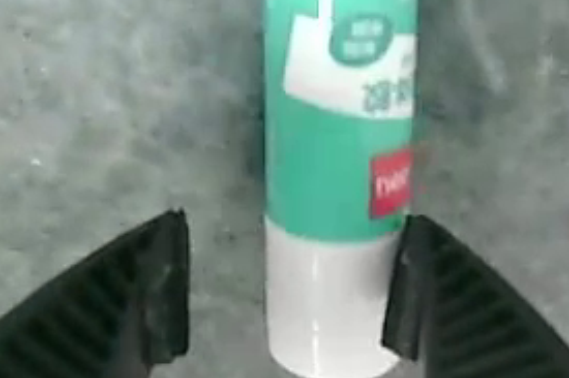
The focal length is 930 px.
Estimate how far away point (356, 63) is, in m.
0.121
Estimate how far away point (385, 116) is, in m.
0.126
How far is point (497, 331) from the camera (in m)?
0.107
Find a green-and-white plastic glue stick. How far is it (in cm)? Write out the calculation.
Position in the image: (346, 17)
Opposite edges: (263, 67), (414, 67)
Apparent span = 414 − 263 = 151 px
Real span ≈ 2.1 cm
Depth = focal length × real span / apparent span = 930 × 2.1 / 151 = 12.9 cm
